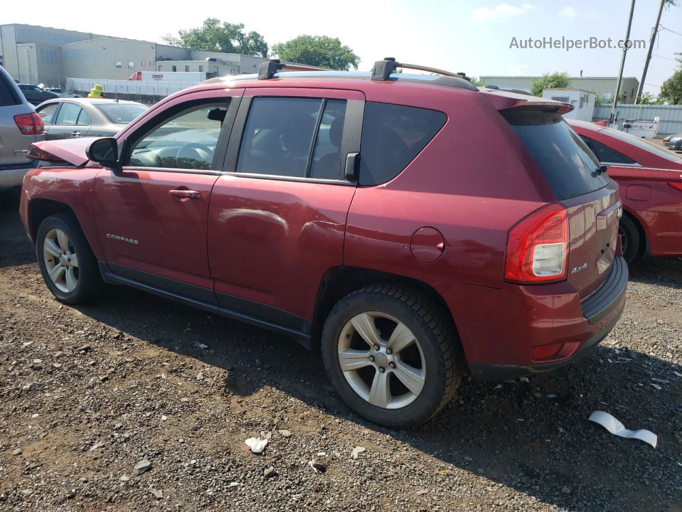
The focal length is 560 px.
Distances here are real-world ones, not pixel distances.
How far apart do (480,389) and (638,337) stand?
5.59 ft

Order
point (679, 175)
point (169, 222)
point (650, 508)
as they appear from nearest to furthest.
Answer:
point (650, 508) < point (169, 222) < point (679, 175)

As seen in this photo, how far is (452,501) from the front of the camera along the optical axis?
102 inches

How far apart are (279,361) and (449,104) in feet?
6.78

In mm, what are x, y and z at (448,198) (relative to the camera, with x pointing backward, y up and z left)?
(-2746, 285, -529)

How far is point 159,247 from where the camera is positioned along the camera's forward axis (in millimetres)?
3857

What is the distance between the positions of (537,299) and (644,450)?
118cm

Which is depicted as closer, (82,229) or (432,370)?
(432,370)

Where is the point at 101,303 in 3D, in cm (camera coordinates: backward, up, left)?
(-475, -41, 204)

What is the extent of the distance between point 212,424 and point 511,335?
1.69 meters

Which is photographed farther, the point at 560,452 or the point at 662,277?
the point at 662,277

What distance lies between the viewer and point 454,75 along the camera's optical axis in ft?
12.1

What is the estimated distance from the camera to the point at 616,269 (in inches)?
136

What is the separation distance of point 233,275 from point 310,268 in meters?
0.63

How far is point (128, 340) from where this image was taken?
4.10m

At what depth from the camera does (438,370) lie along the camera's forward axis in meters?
2.82

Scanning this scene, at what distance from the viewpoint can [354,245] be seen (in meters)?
2.95

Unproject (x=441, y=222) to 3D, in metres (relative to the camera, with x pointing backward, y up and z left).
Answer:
(-2.71, 0.16, -0.49)

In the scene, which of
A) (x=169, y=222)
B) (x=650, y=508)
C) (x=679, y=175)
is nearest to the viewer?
(x=650, y=508)

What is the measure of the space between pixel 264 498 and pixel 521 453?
1.36m

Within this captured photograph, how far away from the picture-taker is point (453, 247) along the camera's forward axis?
8.75ft

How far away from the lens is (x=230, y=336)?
4223 millimetres

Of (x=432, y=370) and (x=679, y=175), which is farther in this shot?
(x=679, y=175)
